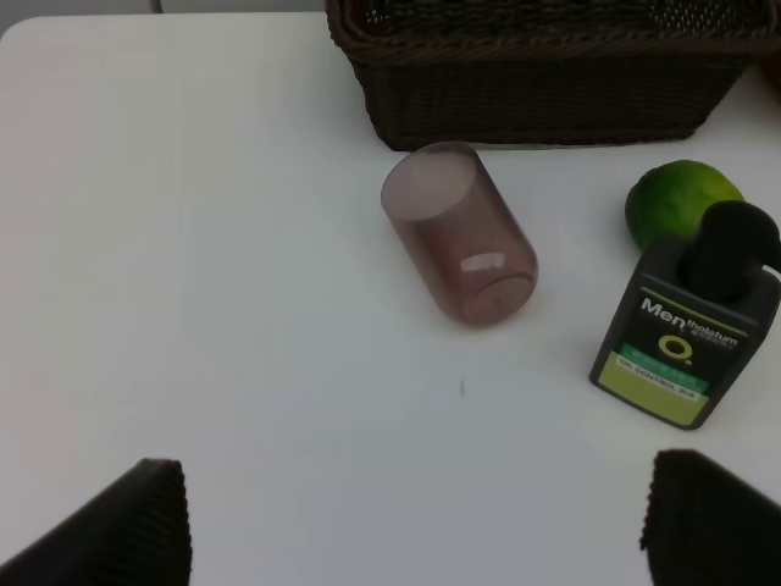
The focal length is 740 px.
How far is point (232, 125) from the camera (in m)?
0.55
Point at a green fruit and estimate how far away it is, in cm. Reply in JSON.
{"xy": [680, 199], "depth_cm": 44.0}
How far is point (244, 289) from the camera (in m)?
0.46
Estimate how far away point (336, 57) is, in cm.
59.5
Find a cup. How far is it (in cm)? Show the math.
Location: (460, 233)
Edges: (413, 154), (509, 317)
Size in pixels = √((509 − 413)² + (317 − 154)²) = 189 px
Real size ≈ 11.2 cm
Depth = focal length × real size ÷ size in pixels = 740 × 11.2 ÷ 189 = 43.9 cm
